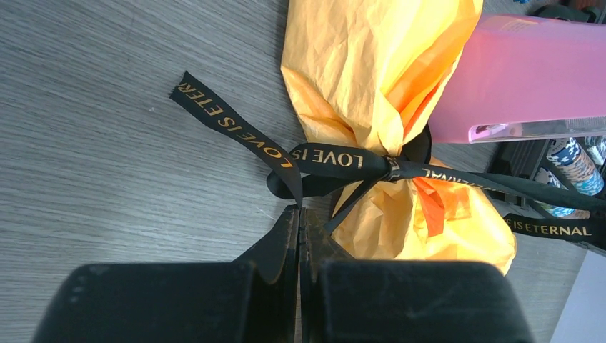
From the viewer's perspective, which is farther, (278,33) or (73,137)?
(278,33)

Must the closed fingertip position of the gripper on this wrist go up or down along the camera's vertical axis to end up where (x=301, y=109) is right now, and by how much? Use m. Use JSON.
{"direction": "up", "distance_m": 0.065}

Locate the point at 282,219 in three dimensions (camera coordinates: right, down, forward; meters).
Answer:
(-0.008, 0.018, 0.119)

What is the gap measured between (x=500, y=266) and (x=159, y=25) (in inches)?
13.54

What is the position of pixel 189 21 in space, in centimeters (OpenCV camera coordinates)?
(-7.1, -9.4, 19.0)

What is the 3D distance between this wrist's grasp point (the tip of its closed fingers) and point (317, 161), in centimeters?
6.4

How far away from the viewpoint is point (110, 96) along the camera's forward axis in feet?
0.586

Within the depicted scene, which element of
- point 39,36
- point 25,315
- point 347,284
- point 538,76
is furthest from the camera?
point 538,76

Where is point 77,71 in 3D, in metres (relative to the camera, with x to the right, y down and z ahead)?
(-0.124, -0.056, 0.168)

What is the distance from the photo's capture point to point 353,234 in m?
0.232

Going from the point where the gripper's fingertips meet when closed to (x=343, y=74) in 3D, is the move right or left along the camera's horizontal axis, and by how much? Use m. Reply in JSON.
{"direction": "right", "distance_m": 0.029}

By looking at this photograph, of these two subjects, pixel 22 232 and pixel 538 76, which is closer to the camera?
pixel 22 232

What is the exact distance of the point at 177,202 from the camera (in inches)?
8.35

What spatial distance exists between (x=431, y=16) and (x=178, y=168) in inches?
7.60

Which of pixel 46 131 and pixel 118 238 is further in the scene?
pixel 118 238

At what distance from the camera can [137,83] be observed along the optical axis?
184 millimetres

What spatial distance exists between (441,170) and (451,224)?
68mm

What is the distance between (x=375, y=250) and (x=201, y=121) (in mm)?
148

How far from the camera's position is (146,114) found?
190mm

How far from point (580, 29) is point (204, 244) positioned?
29.5 cm

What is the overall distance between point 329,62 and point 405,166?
8.9 centimetres

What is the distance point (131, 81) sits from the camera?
0.182m

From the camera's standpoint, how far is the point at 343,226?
24.8cm

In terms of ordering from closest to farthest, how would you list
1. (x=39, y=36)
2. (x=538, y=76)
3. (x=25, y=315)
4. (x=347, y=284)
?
(x=347, y=284) → (x=39, y=36) → (x=25, y=315) → (x=538, y=76)

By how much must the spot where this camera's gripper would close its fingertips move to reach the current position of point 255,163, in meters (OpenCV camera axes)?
(-0.033, -0.025, 0.086)

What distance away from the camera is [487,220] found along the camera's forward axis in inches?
10.66

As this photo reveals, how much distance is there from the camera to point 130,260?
20.5 cm
